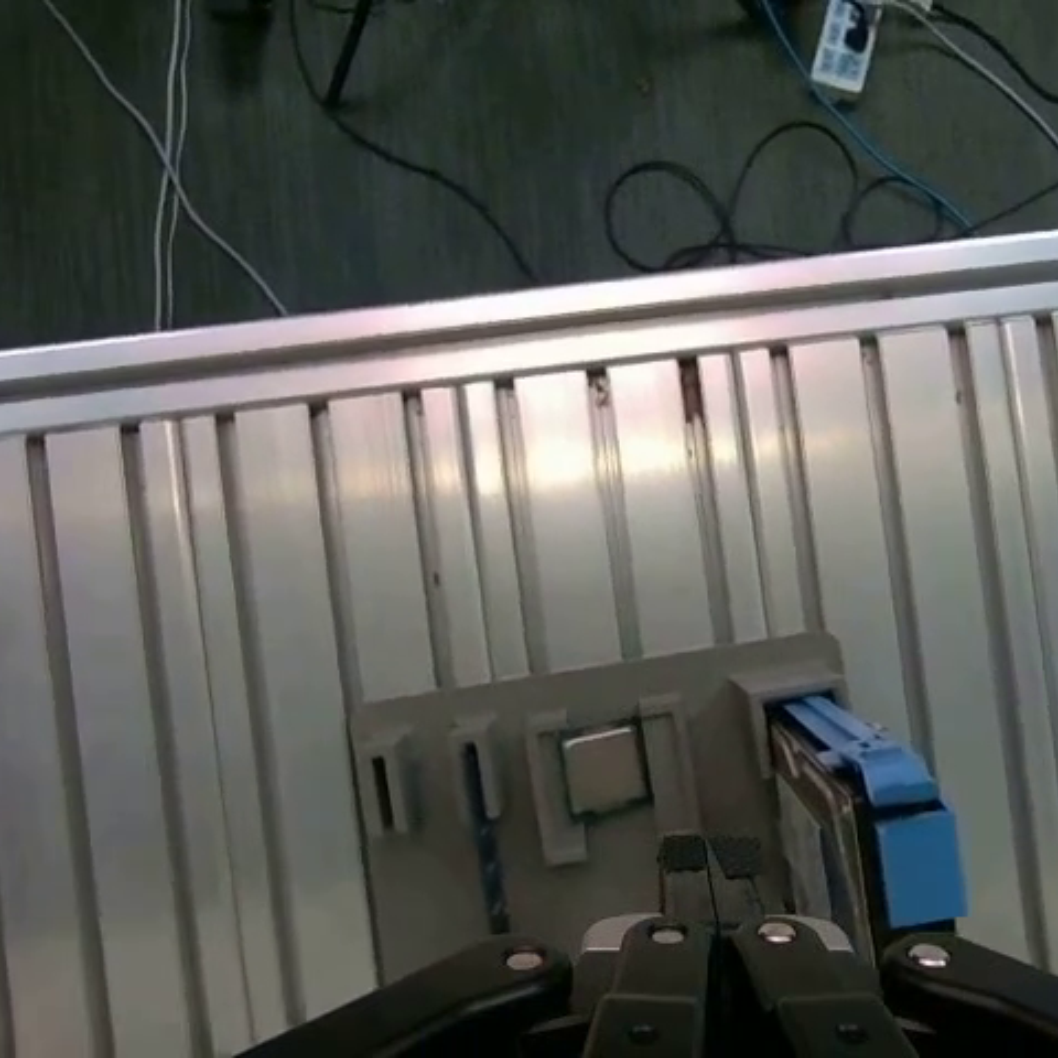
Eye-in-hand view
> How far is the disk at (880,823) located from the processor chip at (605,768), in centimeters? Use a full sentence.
The processor chip at (605,768) lies at a distance from the disk at (880,823) of about 15.9 centimeters.
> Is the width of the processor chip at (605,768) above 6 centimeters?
No.
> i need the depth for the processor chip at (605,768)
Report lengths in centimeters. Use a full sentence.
The estimated depth of the processor chip at (605,768) from the camera is 35.5 centimeters.
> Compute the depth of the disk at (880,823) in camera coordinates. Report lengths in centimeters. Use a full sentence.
Looking through the camera, the disk at (880,823) is about 21.7 centimeters away.
